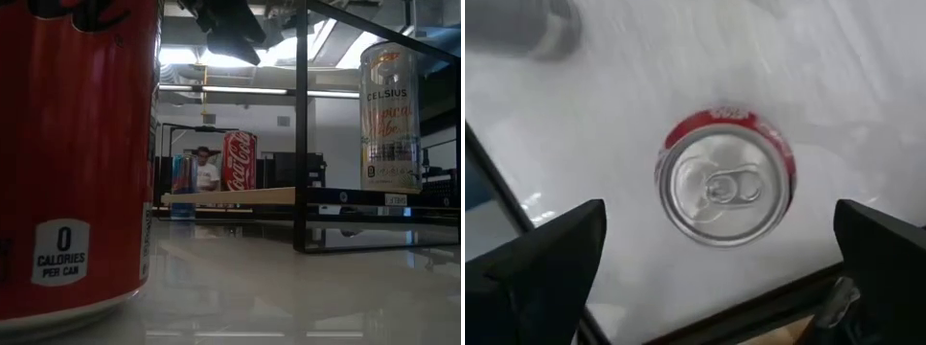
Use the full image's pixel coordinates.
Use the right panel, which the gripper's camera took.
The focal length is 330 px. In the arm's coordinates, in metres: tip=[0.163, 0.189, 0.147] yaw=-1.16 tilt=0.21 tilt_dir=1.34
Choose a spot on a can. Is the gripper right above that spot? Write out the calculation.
Can: pixel (724, 188)
Where the gripper would land: (729, 187)
Offset right in the picture: about -0.001 m
Offset up in the picture: about -0.001 m
Picture right, in the arm's axes = (cos(yaw), sin(yaw)) = (cos(-1.16), sin(-1.16)) = (0.399, -0.917)
Picture up, in the arm's axes = (-sin(yaw), cos(yaw)) = (0.917, 0.399)
Move = offset right * picture right + offset up * picture up = -0.001 * (0.399, -0.917) + (-0.001) * (0.917, 0.399) = (-0.001, 0.001) m
New position = tip + move = (0.163, 0.189) + (-0.001, 0.001) = (0.162, 0.190) m
Distance to move = sqrt((-0.001)^2 + 0.001^2) = 0.001 m
Lined up (within 0.02 m)? 0.001 < 0.02, so yes
